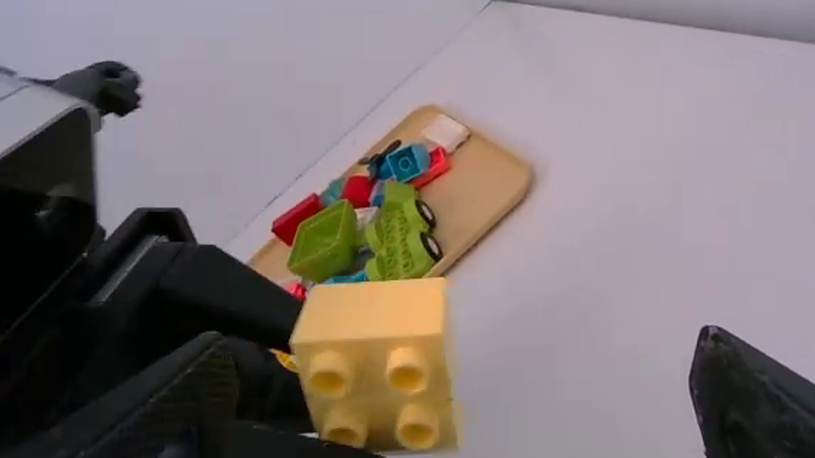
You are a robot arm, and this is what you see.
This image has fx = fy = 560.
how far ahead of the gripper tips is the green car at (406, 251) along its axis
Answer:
31.5 cm
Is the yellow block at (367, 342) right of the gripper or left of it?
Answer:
left
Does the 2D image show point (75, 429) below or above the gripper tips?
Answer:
below
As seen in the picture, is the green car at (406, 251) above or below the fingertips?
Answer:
above
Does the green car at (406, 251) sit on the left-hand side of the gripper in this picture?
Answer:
yes
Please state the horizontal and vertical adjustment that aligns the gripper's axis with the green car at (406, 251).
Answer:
4.5 cm left / 20.1 cm down
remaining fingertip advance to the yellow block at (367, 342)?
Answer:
1.7 cm
